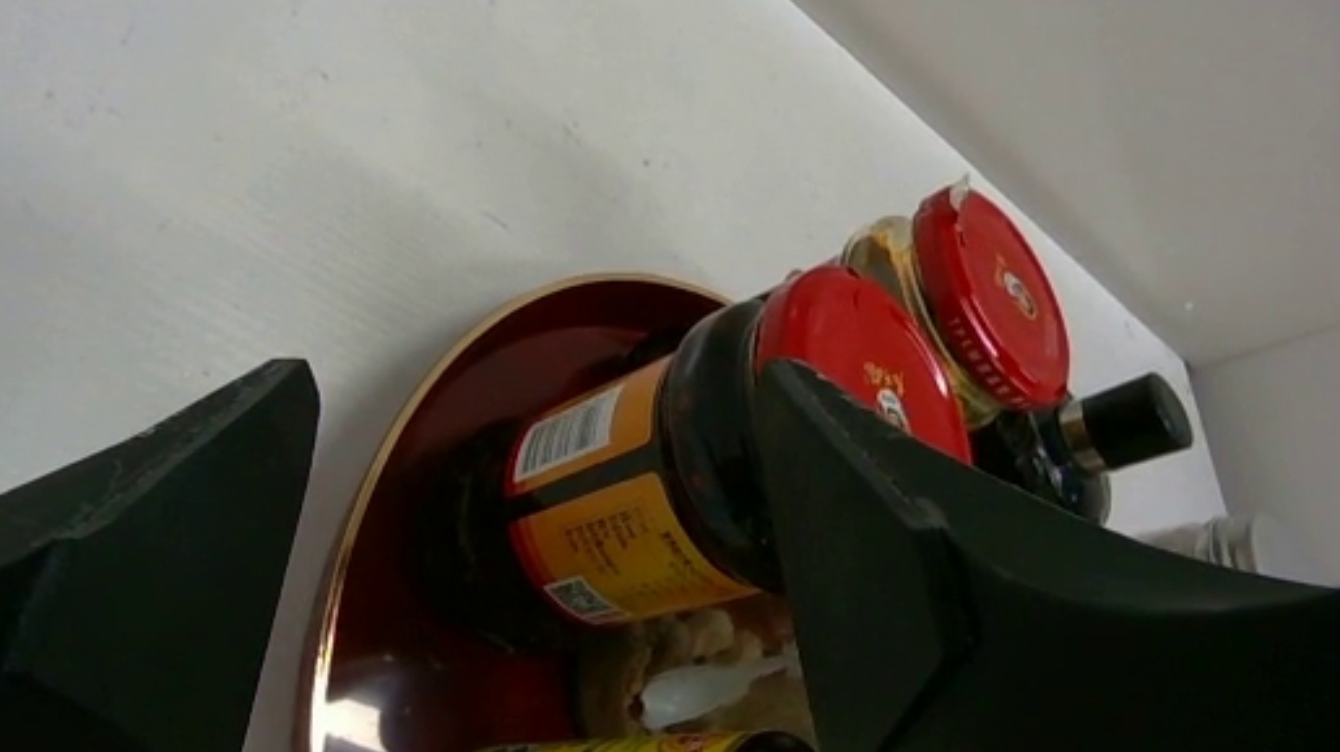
width of the black cap: 3.0 cm
3D dist the red-capped jar at pixel (956, 266) to the dark red plate at pixel (402, 690): 17.8 cm
deeper of the red-capped jar at pixel (956, 266) and the black cap: The black cap
